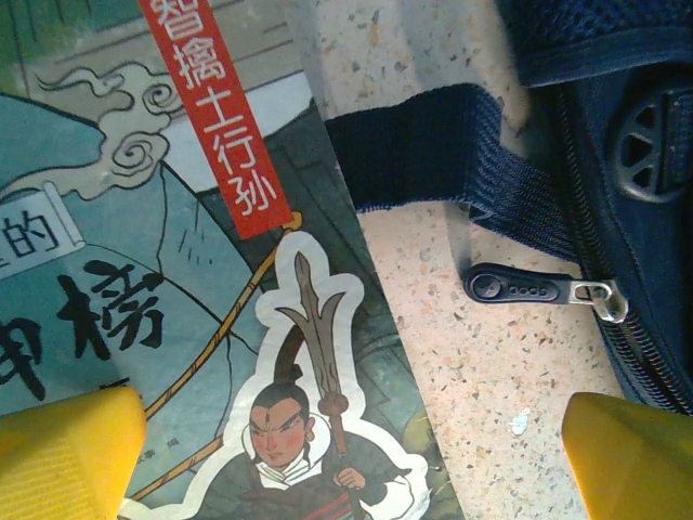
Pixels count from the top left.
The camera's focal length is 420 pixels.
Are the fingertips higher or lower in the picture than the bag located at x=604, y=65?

Lower.

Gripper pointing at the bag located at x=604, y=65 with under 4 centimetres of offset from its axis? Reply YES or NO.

NO.

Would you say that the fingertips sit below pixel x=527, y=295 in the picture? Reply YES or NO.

YES.

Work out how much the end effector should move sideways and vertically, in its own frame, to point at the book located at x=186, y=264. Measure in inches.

left by 1.5, up by 1.2

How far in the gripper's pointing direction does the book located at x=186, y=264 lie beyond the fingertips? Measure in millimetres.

14

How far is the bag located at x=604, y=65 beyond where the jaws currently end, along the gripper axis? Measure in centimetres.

4.5

